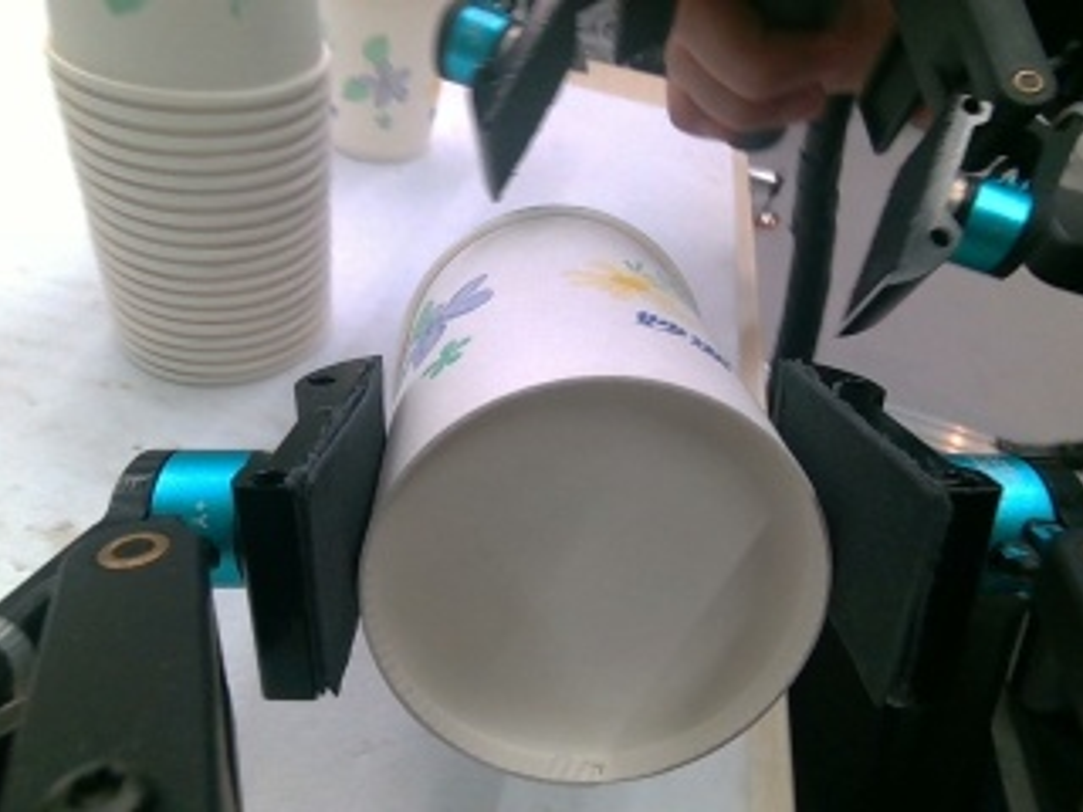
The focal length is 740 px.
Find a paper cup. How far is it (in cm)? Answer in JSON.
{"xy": [597, 563], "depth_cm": 7.9}
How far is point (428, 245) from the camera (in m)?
0.320
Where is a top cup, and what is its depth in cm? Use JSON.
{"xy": [157, 42], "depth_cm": 16.9}
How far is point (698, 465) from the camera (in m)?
0.076
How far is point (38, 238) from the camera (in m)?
0.280
